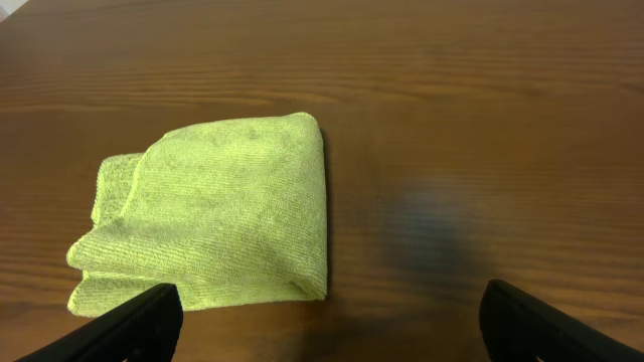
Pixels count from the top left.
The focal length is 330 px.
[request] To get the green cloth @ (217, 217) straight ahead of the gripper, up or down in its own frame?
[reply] Shift down.
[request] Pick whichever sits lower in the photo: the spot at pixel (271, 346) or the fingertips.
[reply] In the photo, the spot at pixel (271, 346) appears lower than the fingertips.
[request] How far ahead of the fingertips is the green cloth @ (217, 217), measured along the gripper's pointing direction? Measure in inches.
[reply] 3.5 in more.
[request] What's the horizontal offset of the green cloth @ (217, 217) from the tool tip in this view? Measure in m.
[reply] That's 0.061 m to the left.
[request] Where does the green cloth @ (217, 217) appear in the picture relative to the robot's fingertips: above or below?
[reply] The green cloth @ (217, 217) appears above the robot's fingertips in the picture.
